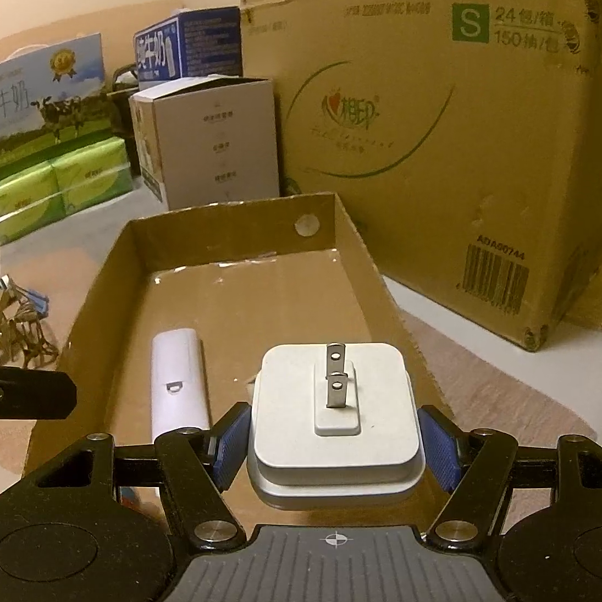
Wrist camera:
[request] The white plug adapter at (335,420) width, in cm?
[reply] 4.9 cm
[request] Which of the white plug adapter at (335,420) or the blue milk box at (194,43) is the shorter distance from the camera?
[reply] the white plug adapter
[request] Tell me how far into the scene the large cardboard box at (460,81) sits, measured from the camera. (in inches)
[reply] 9.6 in
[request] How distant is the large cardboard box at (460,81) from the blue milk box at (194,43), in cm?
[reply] 35.9 cm
